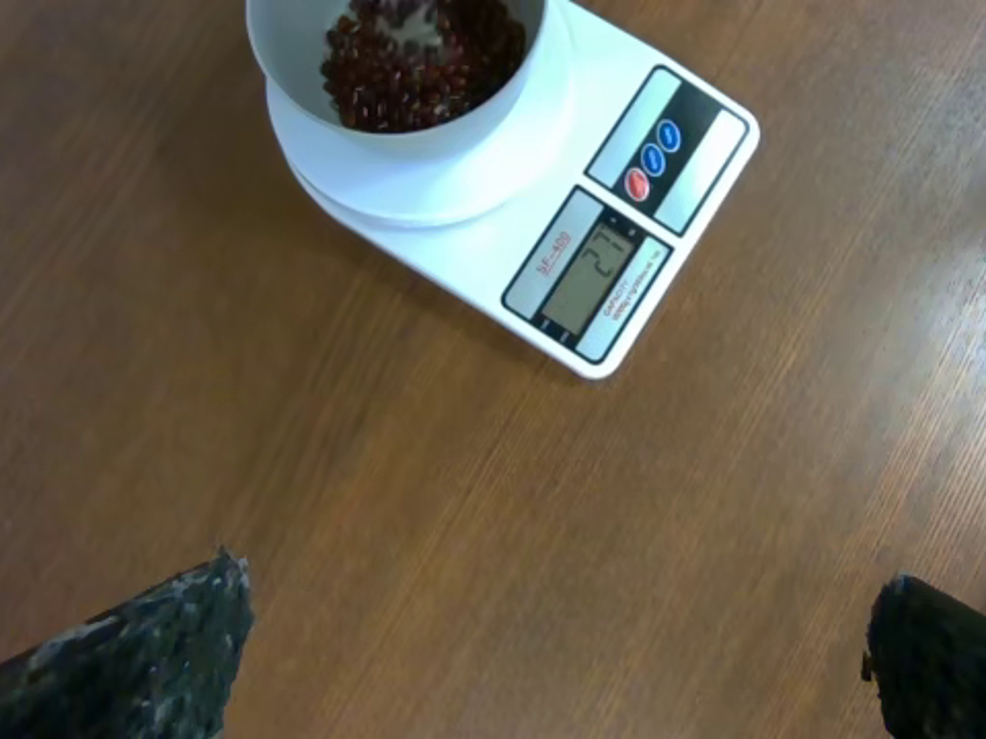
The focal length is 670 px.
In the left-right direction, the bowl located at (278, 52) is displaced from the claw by 119 mm left.
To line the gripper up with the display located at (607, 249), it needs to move 17 mm right.
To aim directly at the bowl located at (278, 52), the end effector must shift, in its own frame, up.
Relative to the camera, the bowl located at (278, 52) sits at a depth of 271 mm.
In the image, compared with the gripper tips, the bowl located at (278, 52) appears higher.
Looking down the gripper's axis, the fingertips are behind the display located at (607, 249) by 237 mm.
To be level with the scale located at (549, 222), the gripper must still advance 240 mm.
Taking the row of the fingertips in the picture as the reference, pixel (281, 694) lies below it.
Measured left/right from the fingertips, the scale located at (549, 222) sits 10 mm left.
